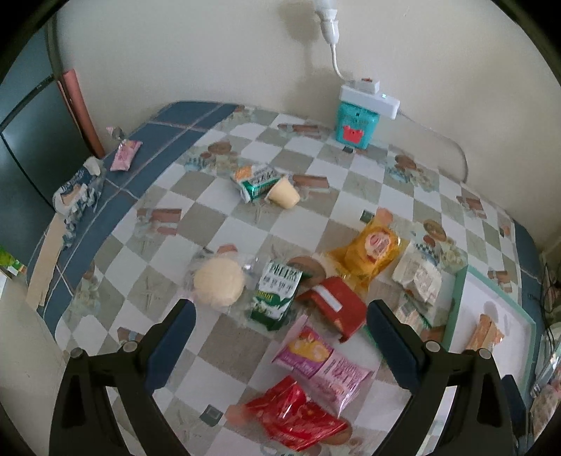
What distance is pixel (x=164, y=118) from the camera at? 482 mm from the camera.
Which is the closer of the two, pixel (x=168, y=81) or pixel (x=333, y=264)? Pixel (x=333, y=264), I think.
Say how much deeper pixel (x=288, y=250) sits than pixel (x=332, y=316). Something like 66 mm.
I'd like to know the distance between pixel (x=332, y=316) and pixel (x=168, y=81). Around 783 mm, point to point.
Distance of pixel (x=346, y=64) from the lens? 303 mm.
